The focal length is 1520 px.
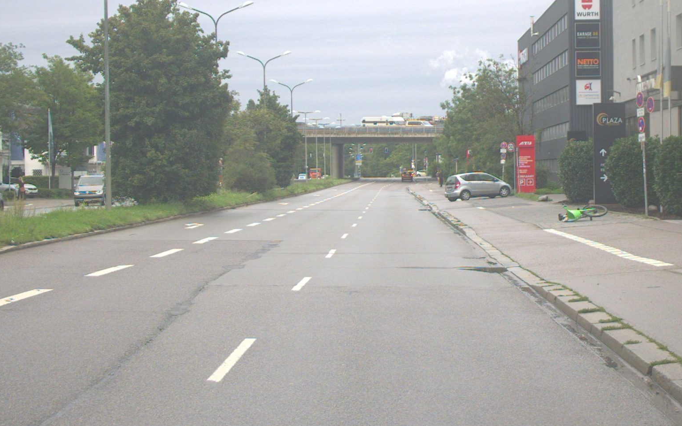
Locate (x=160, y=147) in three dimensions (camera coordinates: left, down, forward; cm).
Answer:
(668, -241, 5643)

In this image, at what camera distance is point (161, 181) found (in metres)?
56.1

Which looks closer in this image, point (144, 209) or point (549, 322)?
point (549, 322)

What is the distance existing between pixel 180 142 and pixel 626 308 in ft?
138

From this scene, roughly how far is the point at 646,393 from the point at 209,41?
158ft

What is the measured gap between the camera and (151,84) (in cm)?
5647

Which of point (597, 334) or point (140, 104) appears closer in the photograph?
point (597, 334)

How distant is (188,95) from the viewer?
56620 mm

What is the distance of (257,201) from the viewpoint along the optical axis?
7842cm

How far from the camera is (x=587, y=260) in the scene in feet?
84.8

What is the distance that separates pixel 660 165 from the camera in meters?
48.4

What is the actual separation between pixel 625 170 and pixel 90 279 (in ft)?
100

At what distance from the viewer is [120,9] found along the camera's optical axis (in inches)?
1928

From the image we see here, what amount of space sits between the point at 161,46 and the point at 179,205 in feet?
20.1

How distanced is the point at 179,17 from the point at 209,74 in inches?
95.8

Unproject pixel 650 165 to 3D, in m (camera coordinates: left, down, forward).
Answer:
(-9.95, -1.51, 48.52)

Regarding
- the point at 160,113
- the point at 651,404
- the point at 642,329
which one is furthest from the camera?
the point at 160,113

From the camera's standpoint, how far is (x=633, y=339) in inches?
518

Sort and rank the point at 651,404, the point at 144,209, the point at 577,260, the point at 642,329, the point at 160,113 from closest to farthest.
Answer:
1. the point at 651,404
2. the point at 642,329
3. the point at 577,260
4. the point at 144,209
5. the point at 160,113

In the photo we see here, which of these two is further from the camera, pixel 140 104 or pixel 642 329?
pixel 140 104

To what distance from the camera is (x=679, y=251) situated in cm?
2601

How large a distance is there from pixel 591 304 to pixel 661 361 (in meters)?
5.15

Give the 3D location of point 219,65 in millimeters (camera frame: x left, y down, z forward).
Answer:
(4614, -5545, 57505)
